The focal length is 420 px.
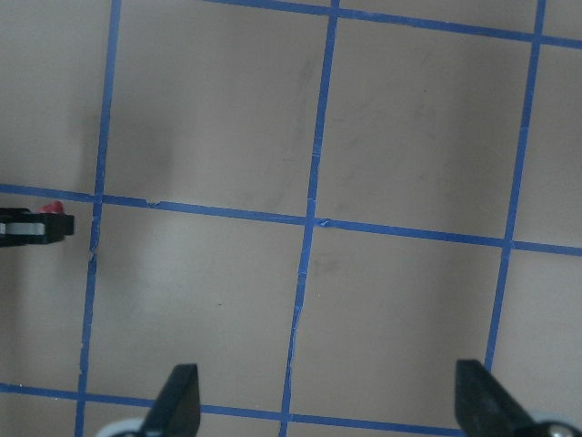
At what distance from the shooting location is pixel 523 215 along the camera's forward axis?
0.495m

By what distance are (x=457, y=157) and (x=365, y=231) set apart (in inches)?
5.38

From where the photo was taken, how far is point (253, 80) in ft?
1.560

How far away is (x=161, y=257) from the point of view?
0.487 m

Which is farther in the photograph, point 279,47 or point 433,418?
point 433,418

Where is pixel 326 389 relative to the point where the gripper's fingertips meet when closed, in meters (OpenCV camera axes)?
(0.029, 0.144, 0.344)

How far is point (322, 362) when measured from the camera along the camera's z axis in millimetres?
502

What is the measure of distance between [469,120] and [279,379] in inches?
14.74

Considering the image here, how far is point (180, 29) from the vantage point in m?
0.470

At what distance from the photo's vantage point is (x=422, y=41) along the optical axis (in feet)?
1.566

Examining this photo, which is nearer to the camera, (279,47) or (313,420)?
(279,47)

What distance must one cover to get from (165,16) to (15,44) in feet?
0.558

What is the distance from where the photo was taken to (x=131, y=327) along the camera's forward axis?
0.492 metres

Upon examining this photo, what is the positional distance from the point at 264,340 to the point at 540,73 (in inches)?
17.50

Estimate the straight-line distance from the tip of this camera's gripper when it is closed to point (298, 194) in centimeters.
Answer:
33.8

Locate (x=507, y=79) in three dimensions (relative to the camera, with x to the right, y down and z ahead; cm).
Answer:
(24.7, -16.1, 48.3)

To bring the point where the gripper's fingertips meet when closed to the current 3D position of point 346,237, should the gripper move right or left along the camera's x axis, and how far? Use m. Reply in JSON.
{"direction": "right", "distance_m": 0.050}

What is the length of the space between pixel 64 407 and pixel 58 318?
0.108 meters

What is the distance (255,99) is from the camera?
0.477m

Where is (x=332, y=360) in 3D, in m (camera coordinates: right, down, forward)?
(0.048, 0.166, 0.502)

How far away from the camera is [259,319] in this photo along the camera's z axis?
1.627ft

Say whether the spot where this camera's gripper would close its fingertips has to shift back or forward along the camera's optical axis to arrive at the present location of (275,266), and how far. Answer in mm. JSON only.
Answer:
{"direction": "forward", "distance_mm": 331}

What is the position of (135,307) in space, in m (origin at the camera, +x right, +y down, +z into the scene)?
(-0.183, 0.101, 0.491)

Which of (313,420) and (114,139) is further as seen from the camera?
(313,420)
